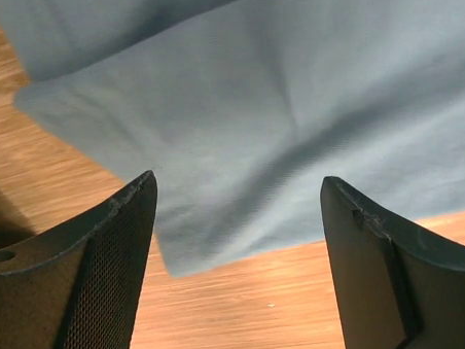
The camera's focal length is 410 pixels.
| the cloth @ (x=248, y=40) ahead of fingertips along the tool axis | 39 mm |
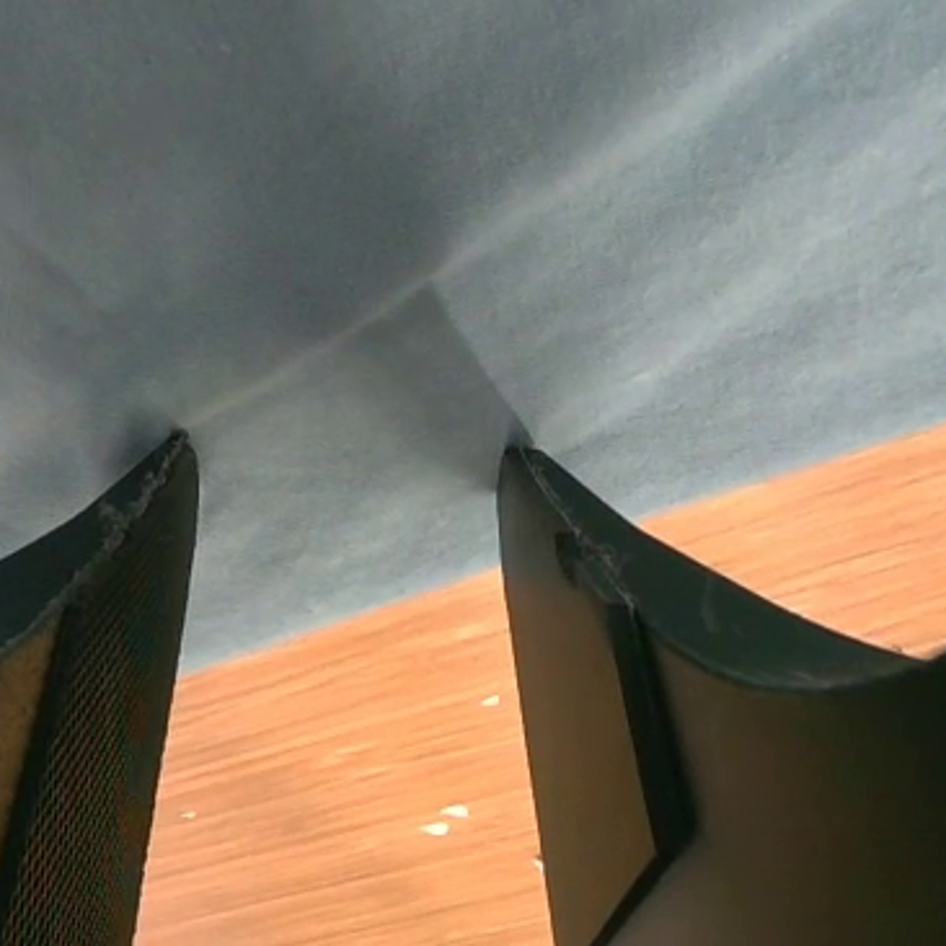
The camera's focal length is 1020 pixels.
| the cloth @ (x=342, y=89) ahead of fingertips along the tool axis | 13 mm |
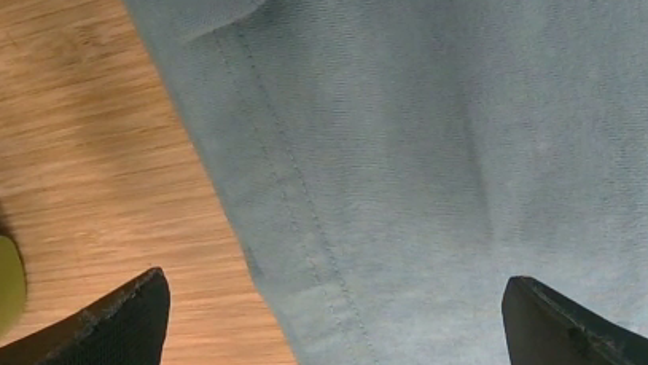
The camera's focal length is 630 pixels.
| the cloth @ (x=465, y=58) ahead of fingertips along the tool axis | 38 mm |
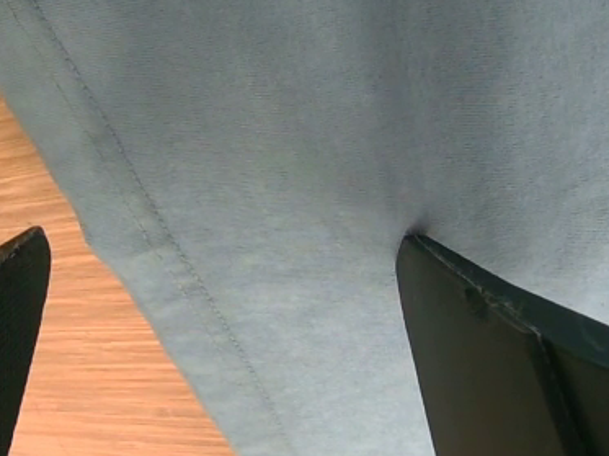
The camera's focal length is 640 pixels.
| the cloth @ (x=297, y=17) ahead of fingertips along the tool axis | 23 mm |
